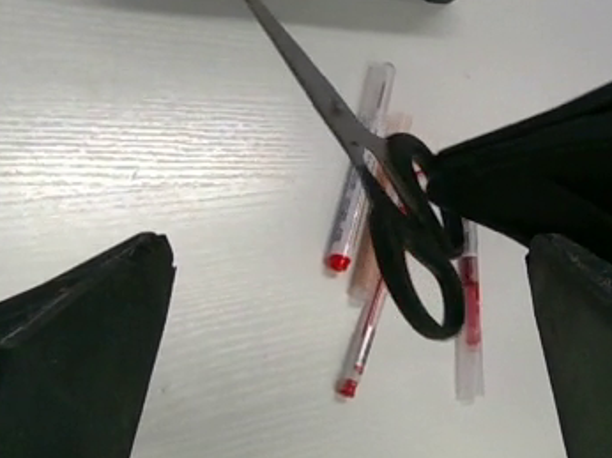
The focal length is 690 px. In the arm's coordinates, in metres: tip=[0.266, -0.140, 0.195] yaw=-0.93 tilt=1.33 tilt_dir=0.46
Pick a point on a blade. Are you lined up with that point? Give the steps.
Blade: at (356, 138)
Where the gripper would land if lowered straight down: (99, 343)
Gap right in the image ≈ 0.010 m
Gap up in the image ≈ 0.031 m
Image right, in the arm's axes = (cos(yaw), sin(yaw)) = (cos(-0.93), sin(-0.93)) = (0.598, -0.802)
Image up, in the arm's axes = (-sin(yaw), cos(yaw)) = (0.802, 0.598)
Move = gap right × image right + gap up × image up = 0.010 × (0.598, -0.802) + 0.031 × (0.802, 0.598) = (0.031, 0.011) m
Target = tip + move = (0.266, -0.140) + (0.031, 0.011) = (0.297, -0.129) m
Distance to move = √(0.031² + 0.011²) = 0.033 m
Lined up (within 0.02 m)? 0.033 ≥ 0.02, so no
